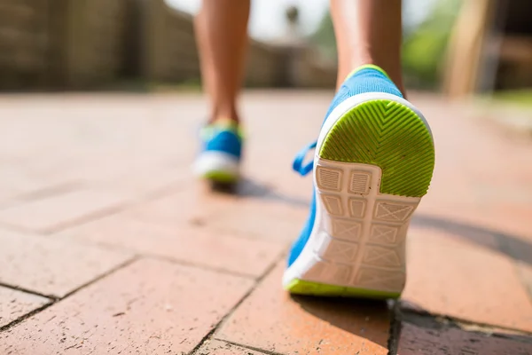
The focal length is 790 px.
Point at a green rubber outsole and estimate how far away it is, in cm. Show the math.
Position in the image: (385, 145)
Endpoints: (339, 120), (432, 170)
Size in pixels = sqrt((432 - 339)^2 + (170 - 120)^2) = 106 px
Physical size: about 7.8 cm
Depth = focal length * physical size / size in pixels = 790 * 7.8 / 106 = 58.1 cm
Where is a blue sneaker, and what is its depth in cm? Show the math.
Position in the image: (361, 192)
Endpoints: (338, 295), (387, 76)
Size in pixels = sqrt((387 - 338)^2 + (295 - 76)^2) = 224 px
Physical size: about 17.0 cm
Depth = focal length * physical size / size in pixels = 790 * 17.0 / 224 = 60.0 cm
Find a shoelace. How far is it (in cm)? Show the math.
Position in the image: (301, 158)
Endpoints: (299, 172), (310, 143)
Size in pixels = sqrt((310 - 299)^2 + (172 - 143)^2) = 31 px
Physical size: about 2.7 cm
Depth = focal length * physical size / size in pixels = 790 * 2.7 / 31 = 68.8 cm
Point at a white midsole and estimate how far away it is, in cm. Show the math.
Position in the image: (355, 218)
Endpoints: (352, 286), (361, 94)
Size in pixels = sqrt((361 - 352)^2 + (286 - 94)^2) = 192 px
Physical size: about 15.1 cm
Depth = focal length * physical size / size in pixels = 790 * 15.1 / 192 = 62.1 cm
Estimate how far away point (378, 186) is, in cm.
59.5
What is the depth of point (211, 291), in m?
0.678
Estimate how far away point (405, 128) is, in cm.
57.4
